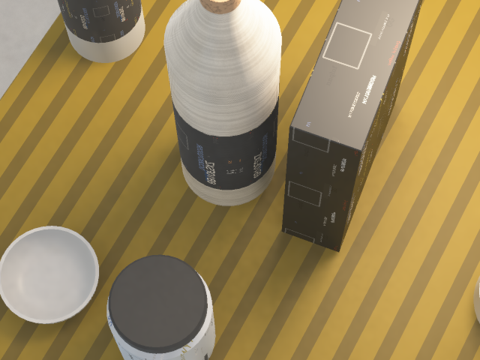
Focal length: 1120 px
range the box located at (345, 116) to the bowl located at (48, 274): 340 millimeters
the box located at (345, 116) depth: 818 millimeters
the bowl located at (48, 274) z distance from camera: 1009 millimeters
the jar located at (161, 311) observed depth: 881 millimeters
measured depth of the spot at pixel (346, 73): 831 millimeters
